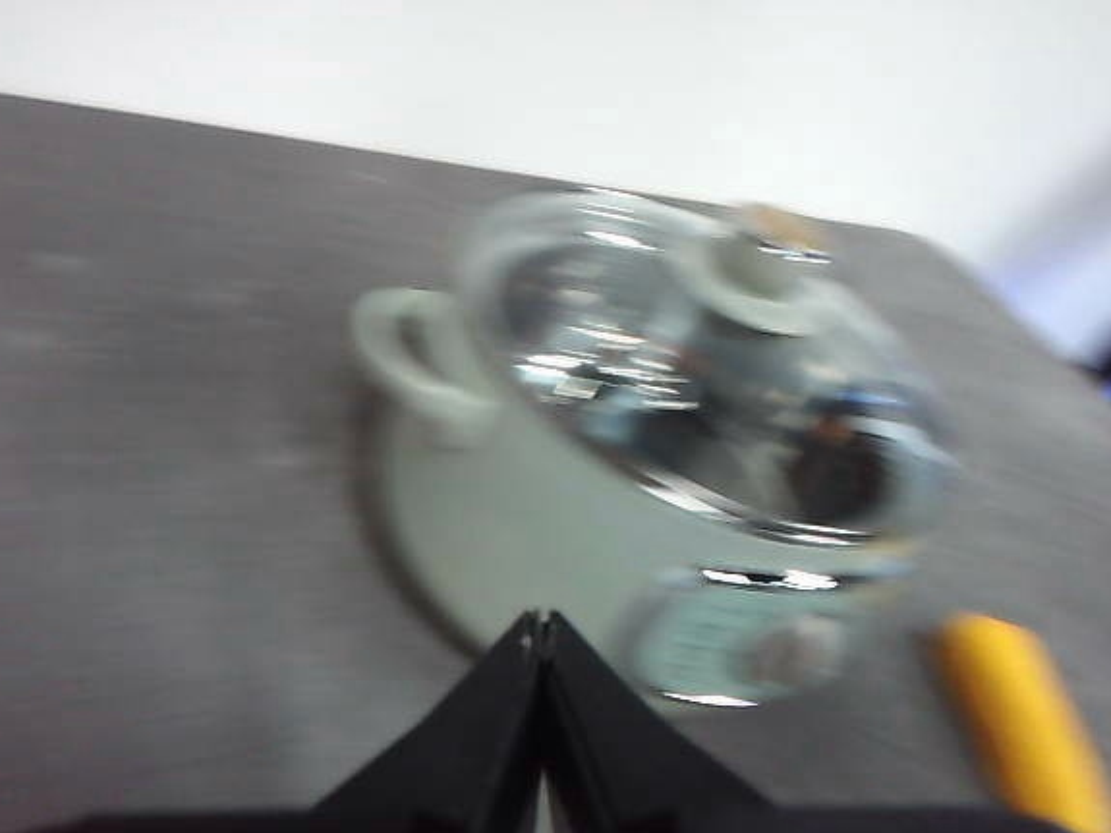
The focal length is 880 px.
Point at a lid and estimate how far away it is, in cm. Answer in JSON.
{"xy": [694, 346], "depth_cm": 38.0}
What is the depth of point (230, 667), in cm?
35.4
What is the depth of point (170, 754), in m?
0.320
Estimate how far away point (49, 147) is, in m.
0.579
